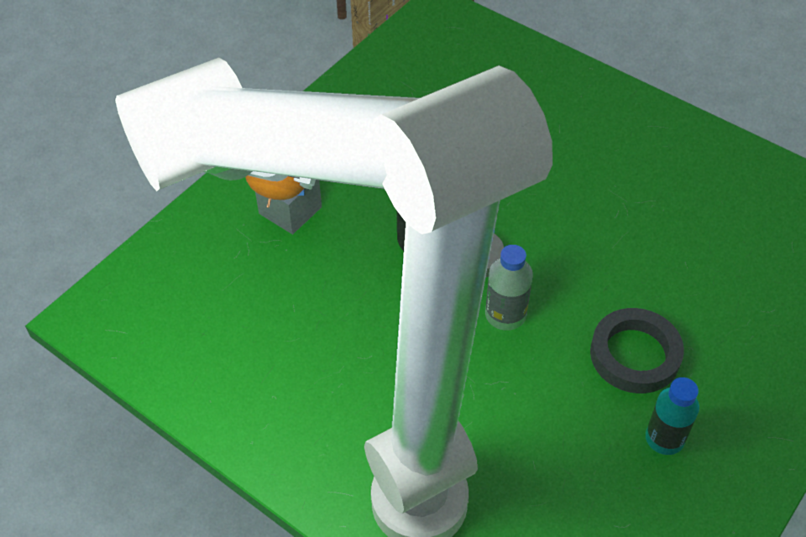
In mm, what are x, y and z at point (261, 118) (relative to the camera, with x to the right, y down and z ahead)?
(-104, -111, 785)

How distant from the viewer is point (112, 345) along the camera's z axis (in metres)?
1.350

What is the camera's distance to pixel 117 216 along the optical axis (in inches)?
106.27

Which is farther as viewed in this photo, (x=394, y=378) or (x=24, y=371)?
(x=24, y=371)

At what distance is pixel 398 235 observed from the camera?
4.707 ft

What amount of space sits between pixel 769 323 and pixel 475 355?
1.254ft

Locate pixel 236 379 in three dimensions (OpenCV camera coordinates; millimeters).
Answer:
(-206, 138, 1319)

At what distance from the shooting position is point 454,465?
1.099 meters

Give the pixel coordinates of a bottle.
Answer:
(673,417)

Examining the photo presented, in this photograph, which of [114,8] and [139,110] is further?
[114,8]

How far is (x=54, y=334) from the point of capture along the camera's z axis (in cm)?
136.1

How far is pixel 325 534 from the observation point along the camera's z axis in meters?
1.195

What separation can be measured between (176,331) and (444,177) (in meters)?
0.784

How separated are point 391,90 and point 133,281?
1.636 feet

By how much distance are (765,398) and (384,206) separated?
0.561m

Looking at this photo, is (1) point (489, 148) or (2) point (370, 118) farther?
(2) point (370, 118)

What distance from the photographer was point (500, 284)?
129.5 cm

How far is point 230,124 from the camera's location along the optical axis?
0.806 m
